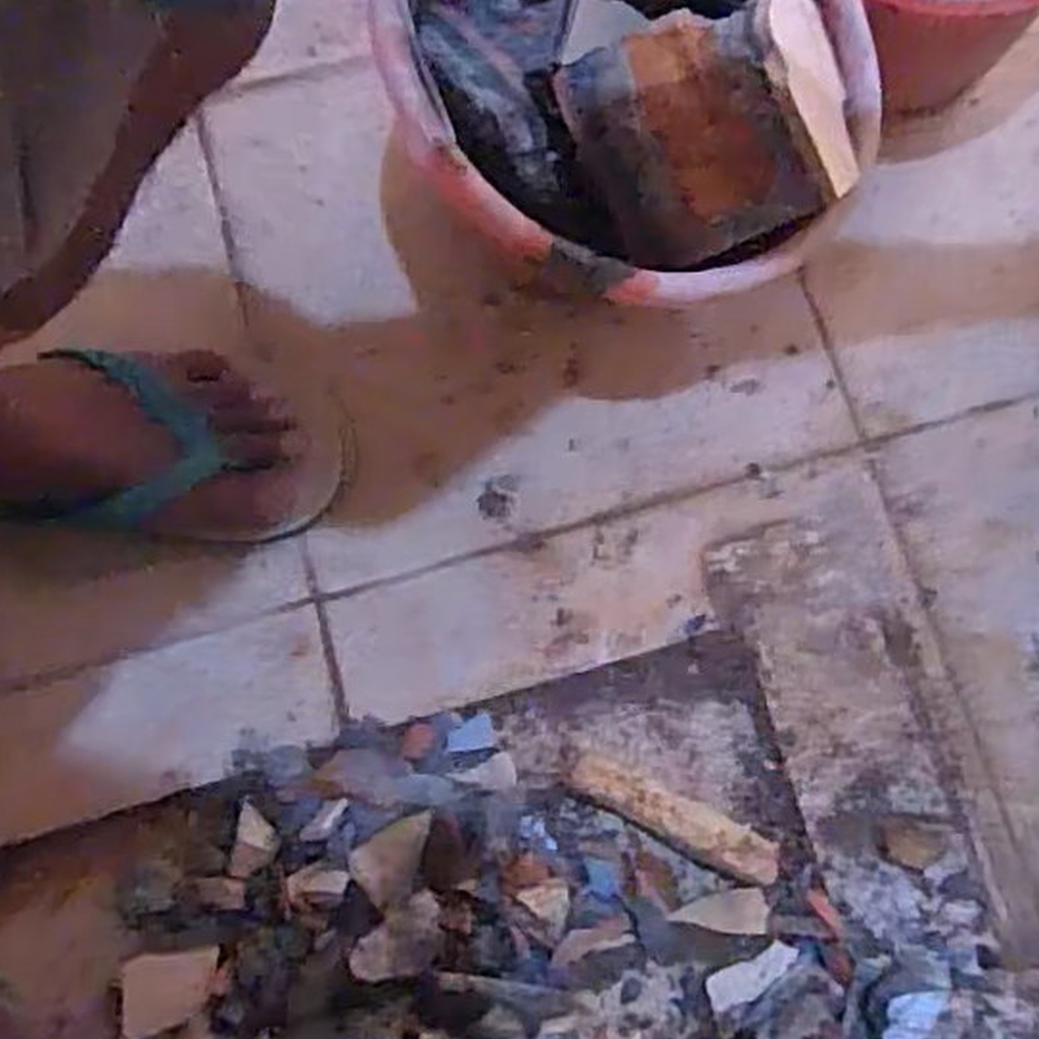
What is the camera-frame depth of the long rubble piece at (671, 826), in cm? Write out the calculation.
Opposite edges: (563, 761), (779, 872)
True size across the line of sight: about 13.0 cm
Size in pixels = sqrt((779 - 563)^2 + (872 - 761)^2) = 243 px
Focal length: about 1070 px
Distance from the camera = focal length * true size / size in pixels = 1070 * 13.0 / 243 = 57.2 cm
